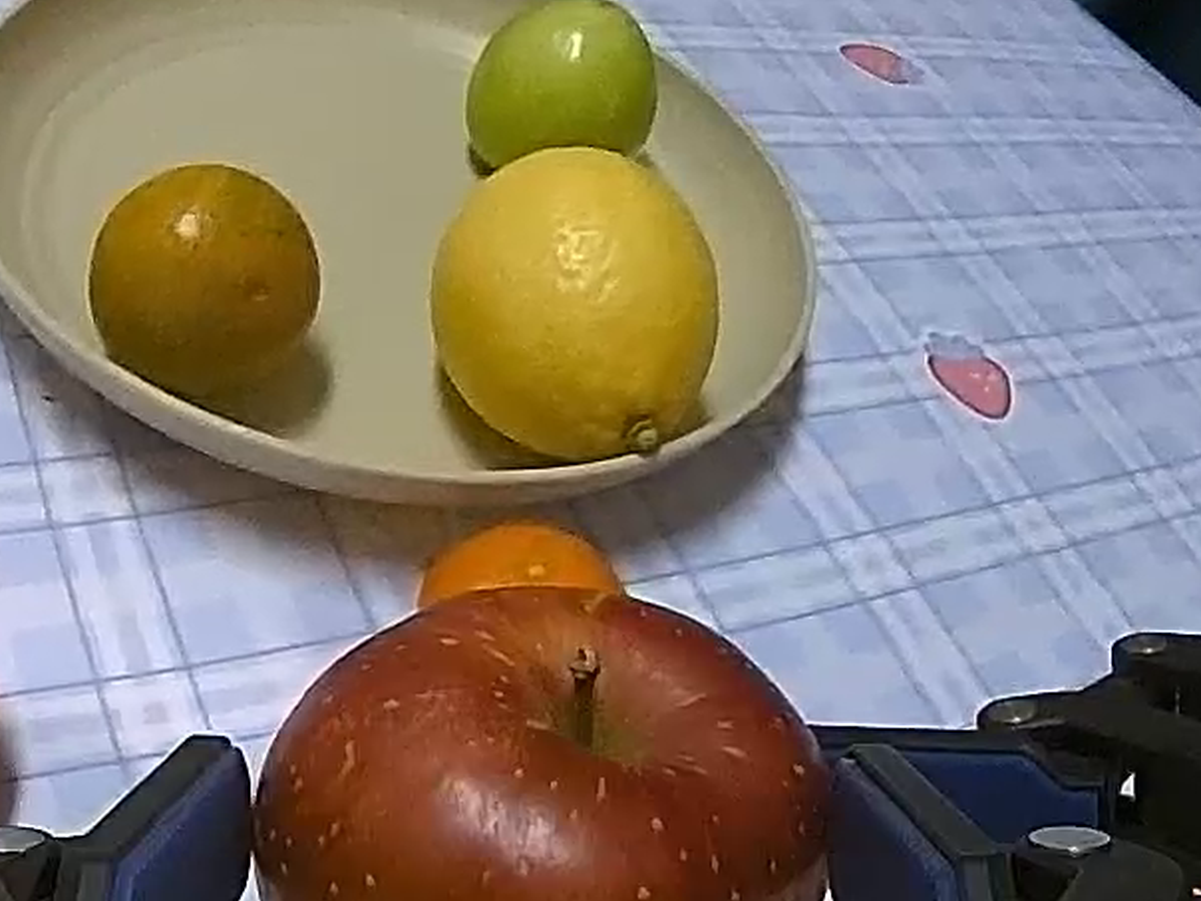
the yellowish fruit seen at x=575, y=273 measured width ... 5 centimetres
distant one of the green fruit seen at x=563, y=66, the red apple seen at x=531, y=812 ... The green fruit
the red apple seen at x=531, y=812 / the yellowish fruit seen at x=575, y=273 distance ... 15 centimetres
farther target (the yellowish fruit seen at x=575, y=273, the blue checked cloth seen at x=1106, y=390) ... The blue checked cloth
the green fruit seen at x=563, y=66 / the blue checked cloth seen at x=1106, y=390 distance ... 17 centimetres
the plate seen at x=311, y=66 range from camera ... 37 centimetres
